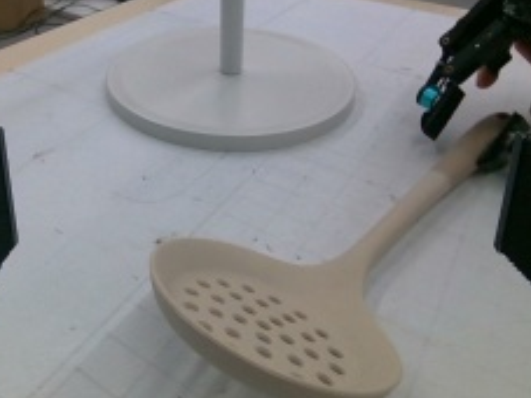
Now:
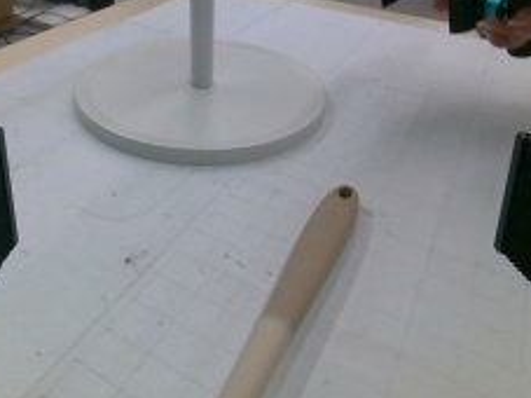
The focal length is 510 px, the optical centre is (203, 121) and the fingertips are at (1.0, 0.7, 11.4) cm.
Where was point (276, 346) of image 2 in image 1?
[302, 327]
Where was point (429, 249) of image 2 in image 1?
[459, 237]
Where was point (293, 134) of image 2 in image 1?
[322, 122]
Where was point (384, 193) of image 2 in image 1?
[414, 181]
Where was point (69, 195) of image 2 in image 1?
[101, 178]
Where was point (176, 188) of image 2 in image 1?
[206, 173]
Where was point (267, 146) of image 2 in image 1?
[297, 133]
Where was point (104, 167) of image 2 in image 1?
[135, 152]
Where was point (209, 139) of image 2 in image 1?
[238, 125]
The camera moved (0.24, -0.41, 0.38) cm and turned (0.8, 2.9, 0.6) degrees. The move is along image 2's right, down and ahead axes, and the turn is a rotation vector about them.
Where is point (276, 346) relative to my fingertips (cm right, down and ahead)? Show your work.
In image 1: (302, 327)
Lens distortion: small
Corrected for the turn = (302, 327) rotated by (-0.8, -2.9, -0.6) degrees = (278, 333)
Shift in y = 333 - 346 = -13 px
Pixels from centre = 333 - 121 = 212 px
Depth = (focal length * move down - pixels from centre * move ahead) / shift = (510 * (-0.41) - 212 * 0.38) / (-13) = (-209.1 - 80.56) / (-13) = -289.66 / (-13) = 22.3 cm
Right of the camera = (x - centre x) * depth / focal length = (276 - 203) * 22.3 / 510 = 3.2 cm
Down from the camera = (y - centre y) * depth / focal length = (346 - 121) * 22.3 / 510 = 9.8 cm
From the fingertips = (right, down, depth) - fingertips = (3.2, 9.8, 22.3) - (1.0, 0.7, 11.4) = (2.2, 9.1, 10.9) cm
If I closed now, would that point be between the fingertips? no
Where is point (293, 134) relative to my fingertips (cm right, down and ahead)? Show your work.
In image 1: (322, 122)
Lens distortion: small
Corrected for the turn = (322, 122) rotated by (-0.8, -2.9, -0.6) degrees = (295, 128)
Shift in y = 128 - 134 = -6 px, too small to triangulate
Depth ~ 36.7 cm
Right of the camera = (x - centre x) * depth / focal length = (293 - 203) * 36.7 / 510 = 6.5 cm
Down from the camera = (y - centre y) * depth / focal length = (134 - 121) * 36.7 / 510 = 0.9 cm
From the fingertips = (right, down, depth) - fingertips = (6.5, 0.9, 36.7) - (1.0, 0.7, 11.4) = (5.5, 0.2, 25.3) cm
If I closed now, would that point be between the fingertips? no
